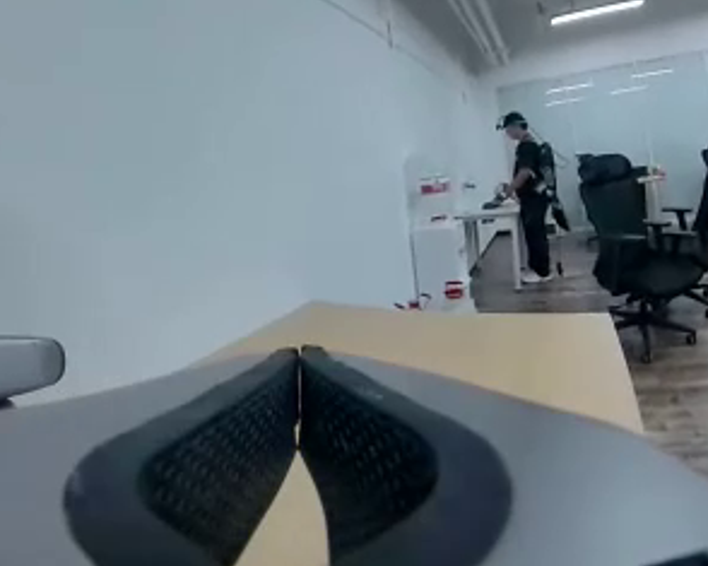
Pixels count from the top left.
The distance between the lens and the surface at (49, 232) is 58.7cm.
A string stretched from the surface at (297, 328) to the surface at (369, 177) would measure 94.4cm.
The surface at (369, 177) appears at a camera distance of 177.5cm.
